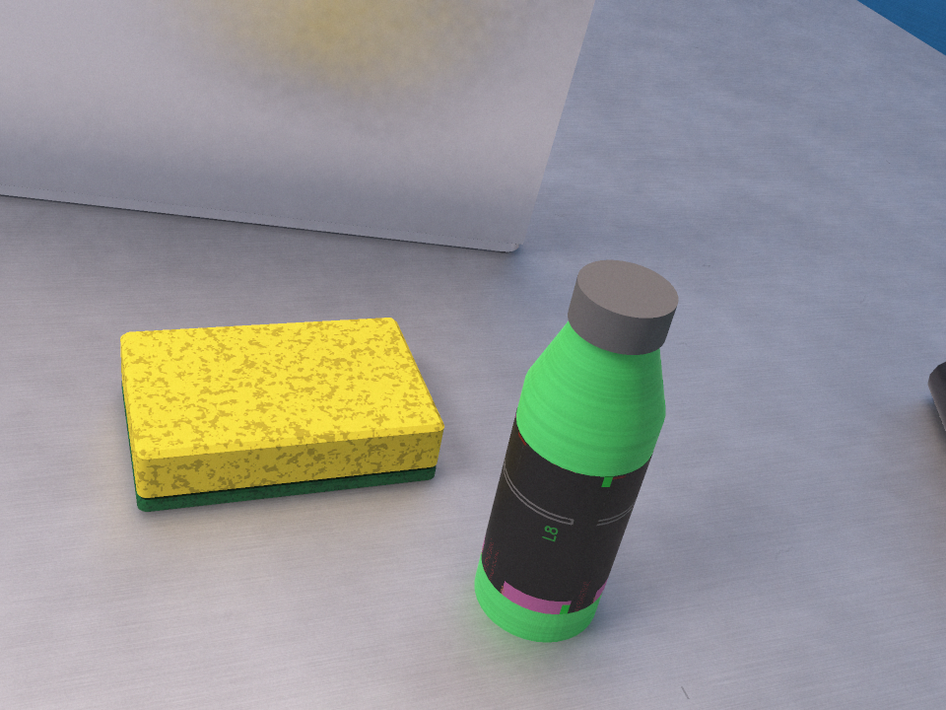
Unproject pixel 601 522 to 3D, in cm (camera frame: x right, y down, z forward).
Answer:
(4.1, 5.3, 33.8)

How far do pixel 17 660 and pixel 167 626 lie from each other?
4.5 cm

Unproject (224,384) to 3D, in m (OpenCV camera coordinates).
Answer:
(-0.094, 0.011, 0.407)

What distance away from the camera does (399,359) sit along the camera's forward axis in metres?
0.44

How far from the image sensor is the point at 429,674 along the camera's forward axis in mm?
352

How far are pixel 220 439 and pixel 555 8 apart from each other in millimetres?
234

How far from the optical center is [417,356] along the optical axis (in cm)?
49.0

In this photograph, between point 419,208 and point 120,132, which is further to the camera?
point 419,208

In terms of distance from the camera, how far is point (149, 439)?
37.7 cm

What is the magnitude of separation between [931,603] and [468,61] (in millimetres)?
299

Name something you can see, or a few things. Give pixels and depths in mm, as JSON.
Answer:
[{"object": "bottle", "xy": [577, 455], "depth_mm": 320}]

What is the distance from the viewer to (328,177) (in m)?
0.53

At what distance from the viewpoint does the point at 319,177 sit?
533 millimetres

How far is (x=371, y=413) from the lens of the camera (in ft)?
1.34

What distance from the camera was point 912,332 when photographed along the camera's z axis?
0.58 metres

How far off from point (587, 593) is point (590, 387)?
8.6cm

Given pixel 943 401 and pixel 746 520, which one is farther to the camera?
pixel 943 401
